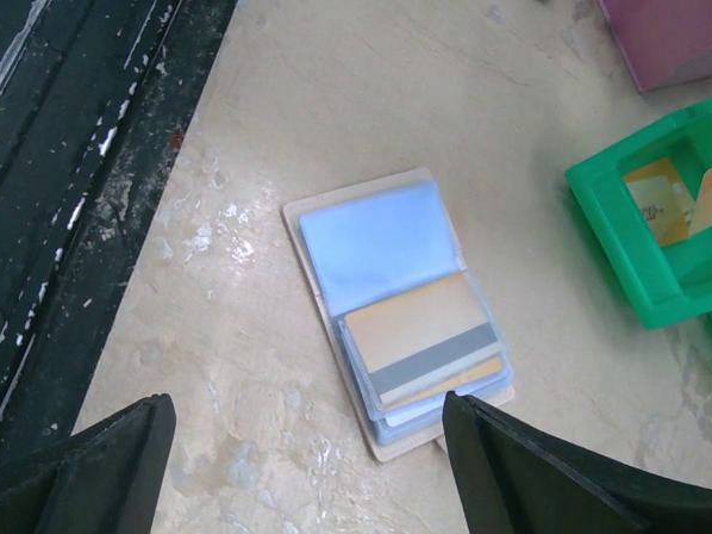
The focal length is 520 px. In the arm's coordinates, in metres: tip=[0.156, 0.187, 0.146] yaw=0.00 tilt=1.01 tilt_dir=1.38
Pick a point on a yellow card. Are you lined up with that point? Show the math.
Yellow card: pixel (657, 190)
Going straight down, the gripper lands at: (231, 421)
Error right in the image: about 0.324 m
Error up in the image: about 0.173 m
Image right, in the arm's axes = (cos(yaw), sin(yaw)) = (cos(0.00), sin(0.00)) = (1.000, 0.000)
Image up, in the arm's axes = (-sin(yaw), cos(yaw)) = (0.000, 1.000)
Move = error right * image right + error up * image up = 0.324 * (1.000, 0.000) + 0.173 * (0.000, 1.000) = (0.324, 0.173) m
Goal = tip + move = (0.156, 0.187) + (0.324, 0.173) = (0.480, 0.360) m
Distance to move = sqrt(0.324^2 + 0.173^2) = 0.367 m
Lined up (within 0.02 m)? 0.367 >= 0.02, so no
